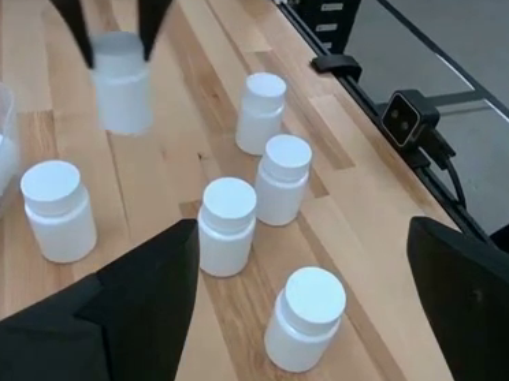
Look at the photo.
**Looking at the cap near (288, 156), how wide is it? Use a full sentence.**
The span of the cap near (288, 156) from edge to edge is 35 millimetres.

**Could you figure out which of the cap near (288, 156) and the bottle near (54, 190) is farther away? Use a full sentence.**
Of the cap near (288, 156) and the bottle near (54, 190), the one with the larger depth is the cap.

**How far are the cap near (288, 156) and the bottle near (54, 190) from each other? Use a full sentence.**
The segment joining the cap near (288, 156) and the bottle near (54, 190) has a length of 160 millimetres.

